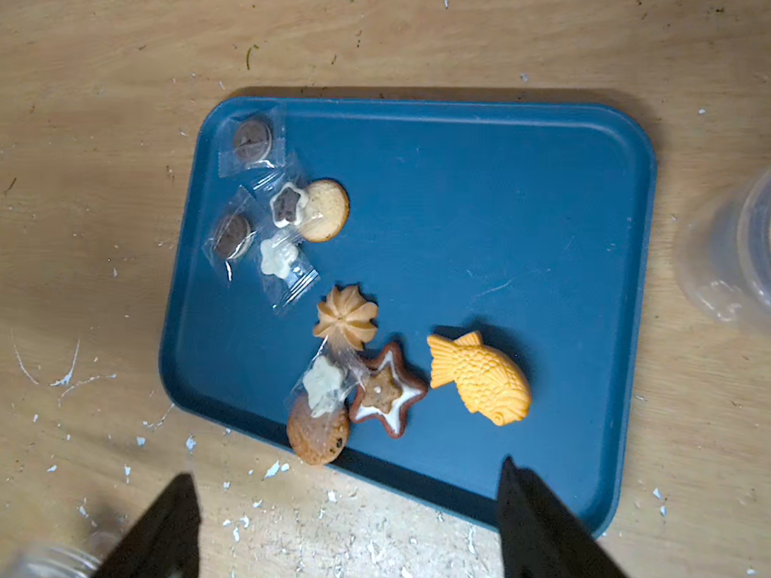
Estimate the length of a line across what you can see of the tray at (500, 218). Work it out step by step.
True size: about 30.8 cm
Opposite edges: (173, 275), (639, 327)
Size in the image = sqrt((639 - 173)^2 + (327 - 275)^2) = 469 px
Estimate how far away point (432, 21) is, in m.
0.32
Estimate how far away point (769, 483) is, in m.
0.22
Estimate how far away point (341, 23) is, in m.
0.34
